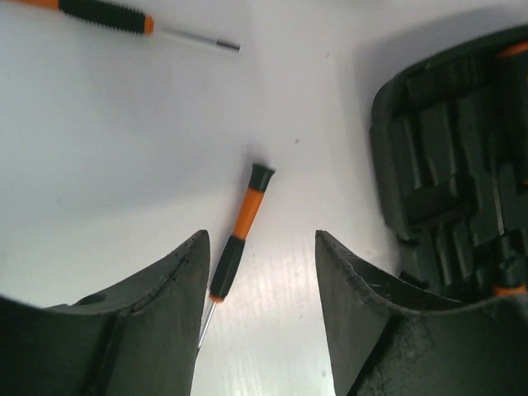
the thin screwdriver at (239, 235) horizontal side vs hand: left
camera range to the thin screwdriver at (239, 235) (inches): 8.2
